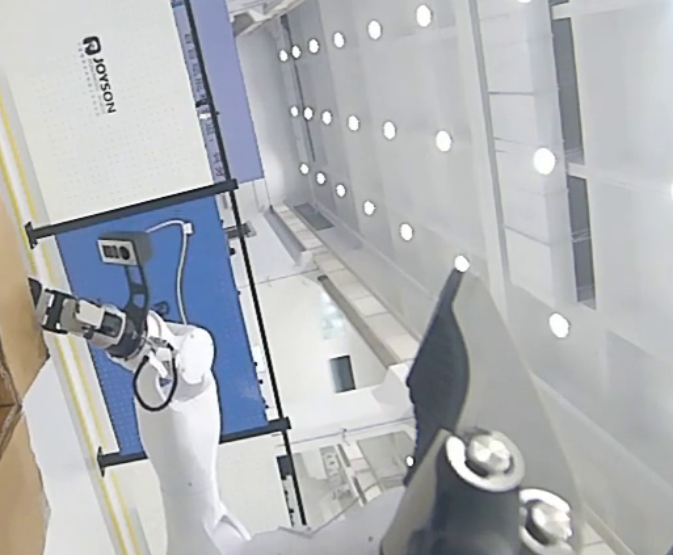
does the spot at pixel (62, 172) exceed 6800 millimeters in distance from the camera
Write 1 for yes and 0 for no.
0
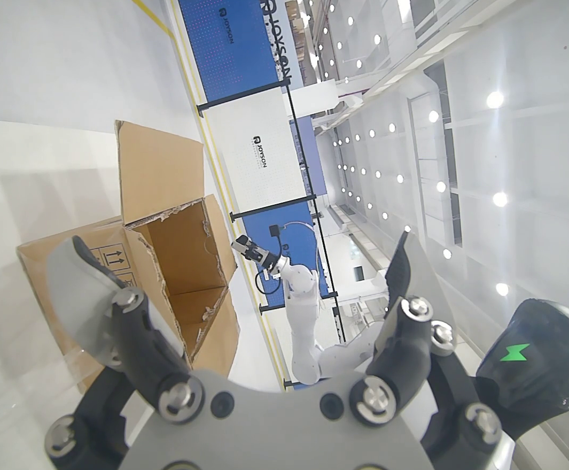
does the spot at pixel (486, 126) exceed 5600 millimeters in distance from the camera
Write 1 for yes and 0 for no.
0
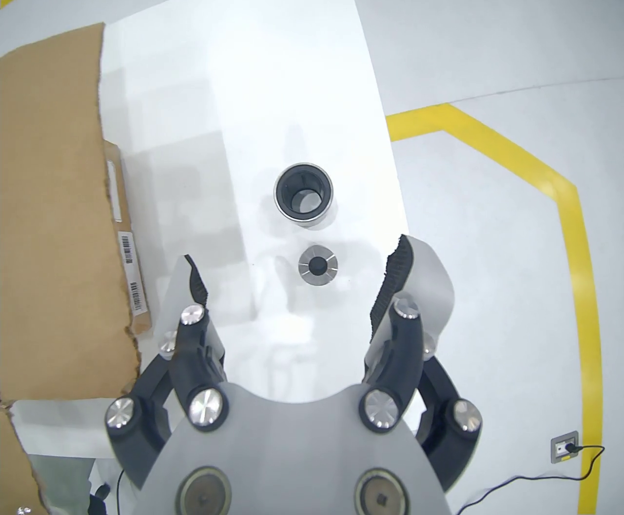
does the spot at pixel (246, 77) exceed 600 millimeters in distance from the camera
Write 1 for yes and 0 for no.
0
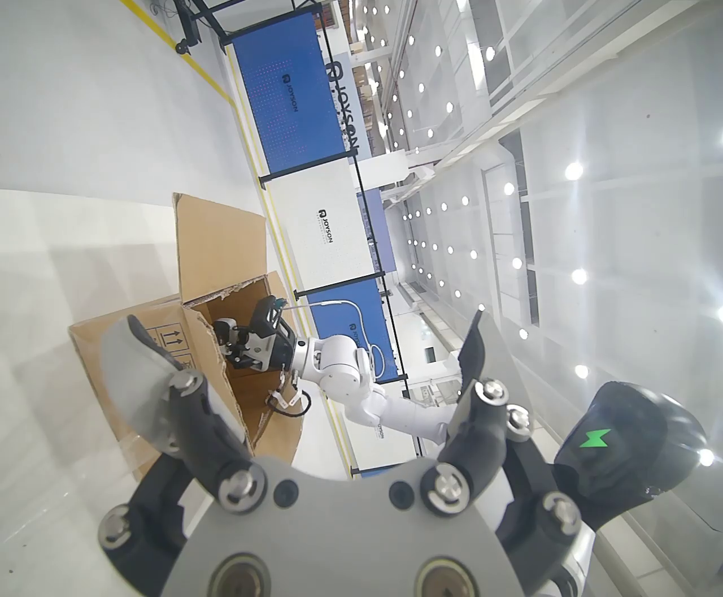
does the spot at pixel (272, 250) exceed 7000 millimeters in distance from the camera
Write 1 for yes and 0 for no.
0
